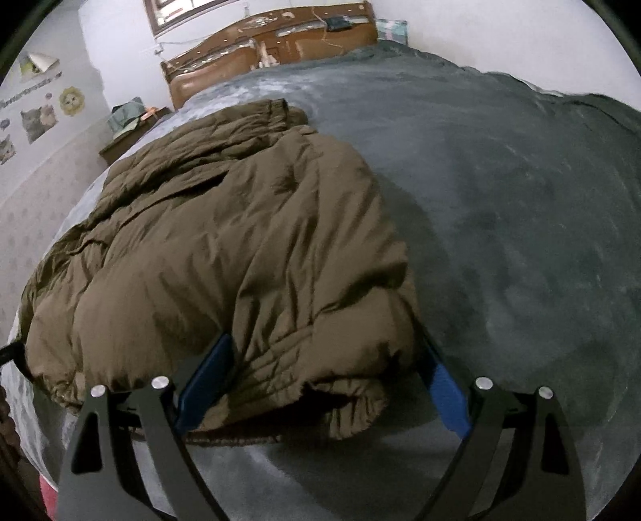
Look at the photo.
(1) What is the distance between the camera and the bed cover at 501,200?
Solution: 166 millimeters
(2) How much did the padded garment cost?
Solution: The photo can't show what it cost.
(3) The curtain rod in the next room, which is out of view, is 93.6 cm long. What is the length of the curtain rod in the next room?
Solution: The curtain rod is 93.6 cm long.
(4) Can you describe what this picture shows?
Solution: A gripper with two dark jaws and blue pads is at a bunched-up brown padded garment lying on a bed with a grey cover and a wooden headboard.
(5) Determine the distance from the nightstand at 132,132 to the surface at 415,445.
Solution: 2278 millimeters
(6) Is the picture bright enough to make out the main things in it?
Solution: Yes, the scene is lit well enough to see the main things clearly.
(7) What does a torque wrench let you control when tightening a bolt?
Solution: The amount of torque applied
